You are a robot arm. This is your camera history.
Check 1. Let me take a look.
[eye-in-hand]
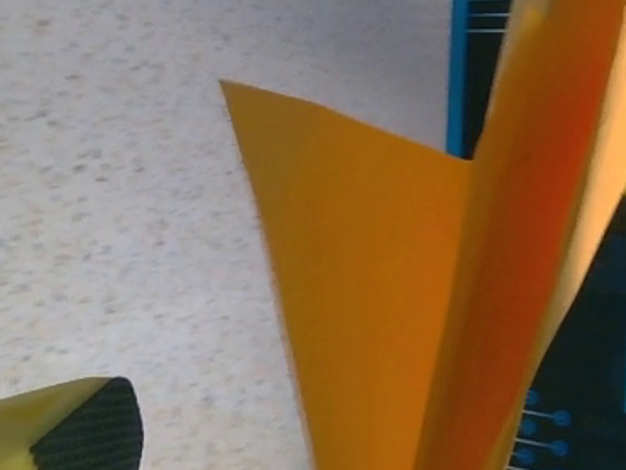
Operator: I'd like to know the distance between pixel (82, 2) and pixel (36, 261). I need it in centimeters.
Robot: Approximately 9.7 cm
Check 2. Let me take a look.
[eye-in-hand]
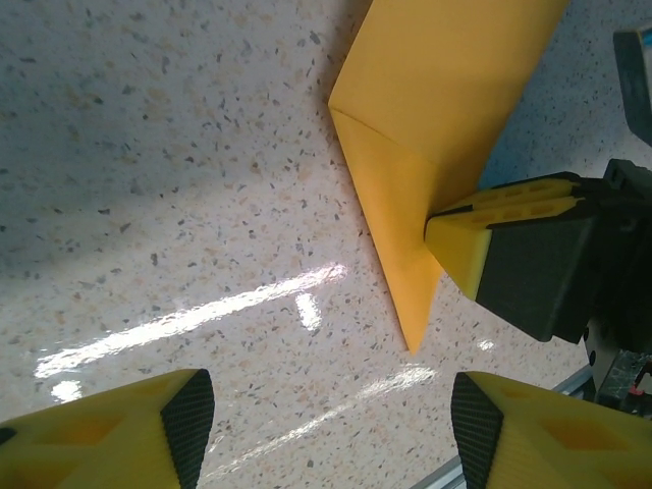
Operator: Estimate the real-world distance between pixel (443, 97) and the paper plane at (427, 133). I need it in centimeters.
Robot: Approximately 1.7 cm
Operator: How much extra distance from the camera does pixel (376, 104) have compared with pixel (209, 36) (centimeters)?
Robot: Approximately 3.6 cm
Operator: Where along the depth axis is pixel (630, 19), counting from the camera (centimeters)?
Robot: Approximately 24.7 cm
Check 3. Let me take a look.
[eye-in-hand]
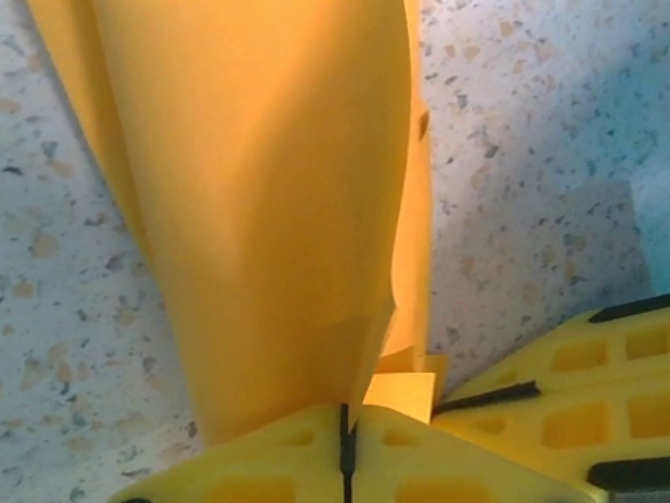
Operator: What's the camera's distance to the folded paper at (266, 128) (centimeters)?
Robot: Approximately 8.6 cm
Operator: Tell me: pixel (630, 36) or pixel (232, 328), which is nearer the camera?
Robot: Pixel (232, 328)
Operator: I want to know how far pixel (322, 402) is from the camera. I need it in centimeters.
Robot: Approximately 9.9 cm
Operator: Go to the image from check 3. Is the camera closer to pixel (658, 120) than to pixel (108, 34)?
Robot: No
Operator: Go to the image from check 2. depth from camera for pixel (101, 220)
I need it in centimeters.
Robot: Approximately 12.3 cm
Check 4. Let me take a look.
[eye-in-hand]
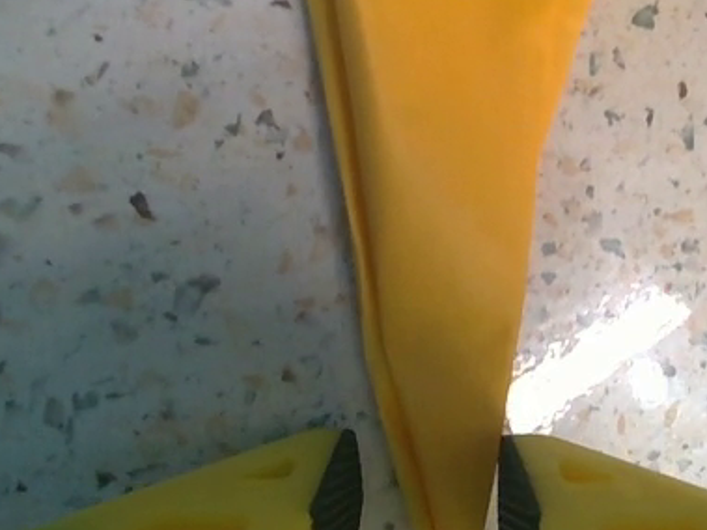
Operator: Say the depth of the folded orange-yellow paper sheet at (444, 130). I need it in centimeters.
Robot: Approximately 9.0 cm
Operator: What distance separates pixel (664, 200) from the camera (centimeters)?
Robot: Approximately 10.1 cm
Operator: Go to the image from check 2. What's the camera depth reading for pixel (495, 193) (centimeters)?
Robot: Approximately 19.1 cm
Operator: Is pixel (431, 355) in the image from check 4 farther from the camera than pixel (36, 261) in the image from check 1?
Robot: No
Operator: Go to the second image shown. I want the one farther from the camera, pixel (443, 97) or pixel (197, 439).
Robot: Pixel (443, 97)
